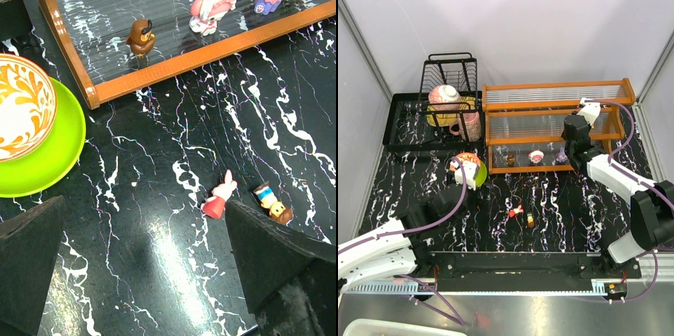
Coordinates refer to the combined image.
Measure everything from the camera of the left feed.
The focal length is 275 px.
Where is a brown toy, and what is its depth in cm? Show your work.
Position in the image: (141, 38)
Opposite edges: (135, 54), (148, 20)
Span in pixels = sqrt((148 - 135)**2 + (54 - 20)**2) = 36 px
Physical span ~ 4.0 cm
Distance from the camera = focal length * physical span / span in pixels = 275 * 4.0 / 36 = 30.6 cm
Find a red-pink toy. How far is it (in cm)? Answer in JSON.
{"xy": [219, 198], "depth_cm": 30.7}
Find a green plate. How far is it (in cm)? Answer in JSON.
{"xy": [59, 154], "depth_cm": 31.3}
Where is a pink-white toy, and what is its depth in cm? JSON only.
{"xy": [209, 12], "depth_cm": 31.6}
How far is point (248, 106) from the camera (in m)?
0.363
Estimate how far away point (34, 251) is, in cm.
10.6
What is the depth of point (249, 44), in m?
0.363
